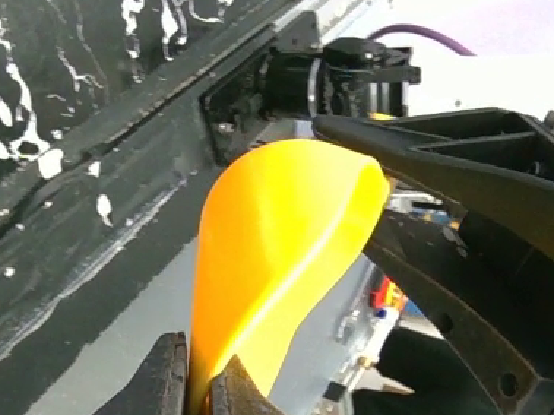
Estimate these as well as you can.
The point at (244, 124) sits 59 centimetres from the camera.
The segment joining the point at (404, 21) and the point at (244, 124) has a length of 35 centimetres.
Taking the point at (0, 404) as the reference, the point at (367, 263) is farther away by 54 centimetres.
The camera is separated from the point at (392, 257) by 24 centimetres.
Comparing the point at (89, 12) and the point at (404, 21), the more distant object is the point at (404, 21).
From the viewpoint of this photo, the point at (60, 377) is 44 centimetres away.
